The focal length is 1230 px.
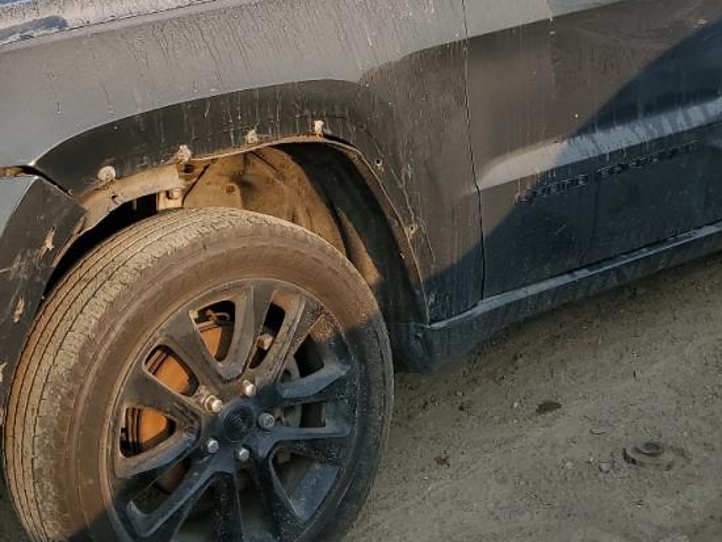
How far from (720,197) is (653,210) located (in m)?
0.29

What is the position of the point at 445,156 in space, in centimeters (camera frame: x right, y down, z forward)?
(20, -27, 283)

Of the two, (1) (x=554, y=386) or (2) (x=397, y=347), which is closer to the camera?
(2) (x=397, y=347)

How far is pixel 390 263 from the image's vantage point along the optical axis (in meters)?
2.91

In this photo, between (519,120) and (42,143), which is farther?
(519,120)

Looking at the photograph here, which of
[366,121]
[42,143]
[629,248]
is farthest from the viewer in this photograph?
[629,248]

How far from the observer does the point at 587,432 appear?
11.2 feet

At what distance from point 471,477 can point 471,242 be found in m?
0.68

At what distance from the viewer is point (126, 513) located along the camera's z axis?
2.54 metres

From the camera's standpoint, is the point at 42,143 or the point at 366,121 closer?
the point at 42,143

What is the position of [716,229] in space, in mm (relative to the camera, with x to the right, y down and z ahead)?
(1017, -122, 3515)

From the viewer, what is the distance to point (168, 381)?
104 inches

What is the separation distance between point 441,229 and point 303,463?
622 millimetres

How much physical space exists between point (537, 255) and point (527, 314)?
16cm

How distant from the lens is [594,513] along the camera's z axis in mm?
3037

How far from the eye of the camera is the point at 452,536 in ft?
9.82

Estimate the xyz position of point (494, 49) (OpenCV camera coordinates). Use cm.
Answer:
(32, -53, 288)

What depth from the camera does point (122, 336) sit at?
242cm

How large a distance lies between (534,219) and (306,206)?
0.57 meters

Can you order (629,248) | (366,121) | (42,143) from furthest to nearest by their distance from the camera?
(629,248) → (366,121) → (42,143)

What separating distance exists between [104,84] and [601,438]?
1.74 metres

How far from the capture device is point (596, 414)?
3.51m

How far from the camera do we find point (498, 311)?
3.07 metres
